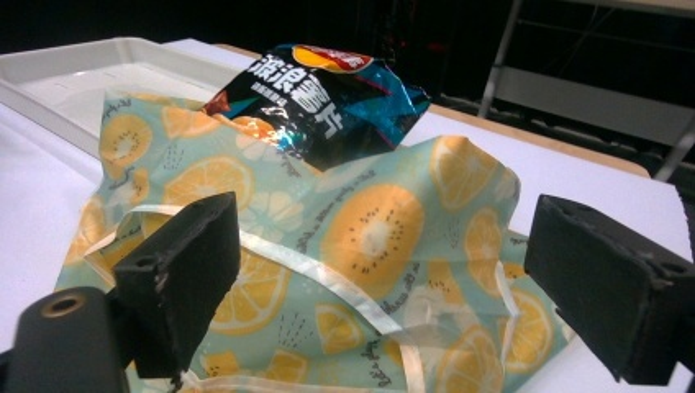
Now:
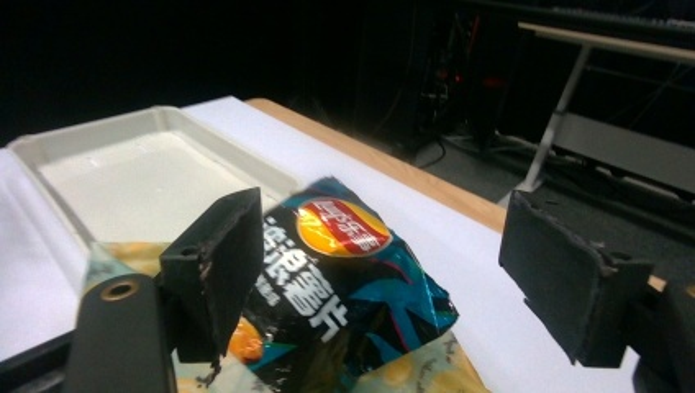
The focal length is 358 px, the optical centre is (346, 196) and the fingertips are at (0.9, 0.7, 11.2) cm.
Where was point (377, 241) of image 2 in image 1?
[362, 60]
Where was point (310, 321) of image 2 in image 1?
[315, 117]
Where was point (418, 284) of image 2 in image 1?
[398, 95]
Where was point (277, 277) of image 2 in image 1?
[283, 88]
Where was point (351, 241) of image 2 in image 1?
[341, 60]
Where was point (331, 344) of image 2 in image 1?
[332, 143]
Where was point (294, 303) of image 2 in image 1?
[300, 103]
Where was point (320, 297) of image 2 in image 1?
[321, 100]
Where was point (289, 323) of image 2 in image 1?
[298, 118]
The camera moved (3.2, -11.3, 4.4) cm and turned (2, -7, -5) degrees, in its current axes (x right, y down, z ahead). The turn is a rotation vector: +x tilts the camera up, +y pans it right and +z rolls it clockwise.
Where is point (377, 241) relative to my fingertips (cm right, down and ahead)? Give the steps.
Match in image 1: (362, 60)
Lens distortion: small
Corrected for the turn = (362, 60) rotated by (-2, 7, 5) degrees = (417, 76)
Disparity in y = 76 - 241 = -165 px
Pixels from centre = 76 - 196 = -120 px
Depth = (focal length · move down - pixels from centre · move ahead) / disparity = (358 · (-11.3) - (-120) · 4.4) / (-165) = (-4045.4 - (-528)) / (-165) = -3517.4 / (-165) = 21.3 cm
Right of the camera = (x - centre x) · depth / focal length = (377 - 346) · 21.3 / 358 = 1.8 cm
Down from the camera = (y - centre y) · depth / focal length = (241 - 196) · 21.3 / 358 = 2.7 cm
From the fingertips = (right, down, depth) - fingertips = (1.8, 2.7, 21.3) - (0.9, 0.7, 11.2) = (0.9, 2.0, 10.1) cm
Between the fingers? no
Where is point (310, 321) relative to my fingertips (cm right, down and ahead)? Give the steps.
Match in image 1: (315, 117)
Lens distortion: small
Corrected for the turn = (315, 117) rotated by (-2, 7, 5) degrees = (365, 130)
Disparity in y = 130 - 321 = -191 px
Pixels from centre = 130 - 196 = -66 px
Depth = (focal length · move down - pixels from centre · move ahead) / disparity = (358 · (-11.3) - (-66) · 4.4) / (-191) = (-4045.4 - (-290.4)) / (-191) = -3755 / (-191) = 19.7 cm
Right of the camera = (x - centre x) · depth / focal length = (310 - 346) · 19.7 / 358 = -2.0 cm
Down from the camera = (y - centre y) · depth / focal length = (321 - 196) · 19.7 / 358 = 6.9 cm
From the fingertips = (right, down, depth) - fingertips = (-2.0, 6.9, 19.7) - (0.9, 0.7, 11.2) = (-2.9, 6.2, 8.5) cm
Between the fingers? no
